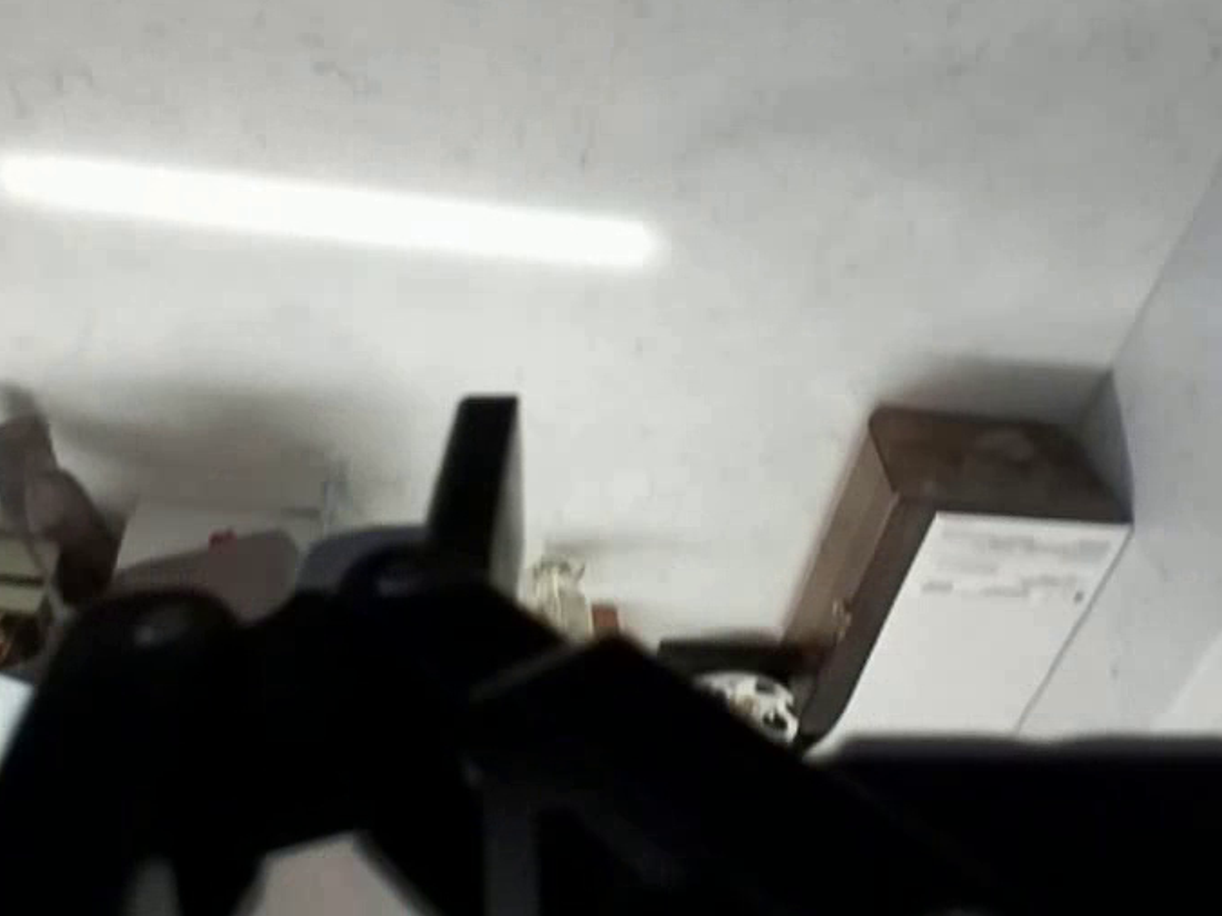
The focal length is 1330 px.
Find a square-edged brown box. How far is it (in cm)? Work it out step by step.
Position in the image: (980, 525)
Endpoints: (822, 541), (1069, 636)
Size in pixels = √((1069 − 822)² + (636 − 541)²) = 265 px
True size ≈ 14.3 cm
Distance from the camera = focal length × true size ÷ size in pixels = 1330 × 14.3 ÷ 265 = 71.8 cm
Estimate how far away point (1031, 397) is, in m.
0.723
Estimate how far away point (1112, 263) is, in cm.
67.3
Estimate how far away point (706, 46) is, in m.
0.573
